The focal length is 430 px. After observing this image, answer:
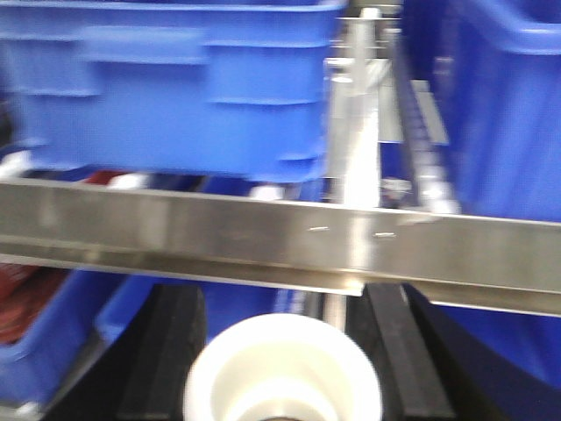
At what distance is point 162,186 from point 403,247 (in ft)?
0.783

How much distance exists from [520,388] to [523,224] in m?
0.331

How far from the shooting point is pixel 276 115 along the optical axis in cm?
38.1

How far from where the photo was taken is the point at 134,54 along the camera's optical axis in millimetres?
352

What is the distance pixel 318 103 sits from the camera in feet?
1.245

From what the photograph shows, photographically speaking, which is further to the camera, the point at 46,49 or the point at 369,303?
the point at 46,49

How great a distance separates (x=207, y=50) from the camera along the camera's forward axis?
0.351 m

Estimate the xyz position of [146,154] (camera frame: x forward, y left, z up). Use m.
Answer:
(0.402, 0.123, 0.038)

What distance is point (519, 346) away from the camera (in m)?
0.889

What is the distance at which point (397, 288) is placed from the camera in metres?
0.110

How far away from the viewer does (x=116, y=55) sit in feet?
1.171

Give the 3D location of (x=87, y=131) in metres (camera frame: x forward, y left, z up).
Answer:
(0.407, 0.179, 0.061)

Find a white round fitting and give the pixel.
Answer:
(285, 360)

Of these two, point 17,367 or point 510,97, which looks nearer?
point 510,97

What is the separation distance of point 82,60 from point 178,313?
33.2 centimetres

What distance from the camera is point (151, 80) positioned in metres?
0.369

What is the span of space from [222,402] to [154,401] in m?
0.024

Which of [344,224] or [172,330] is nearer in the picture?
[172,330]
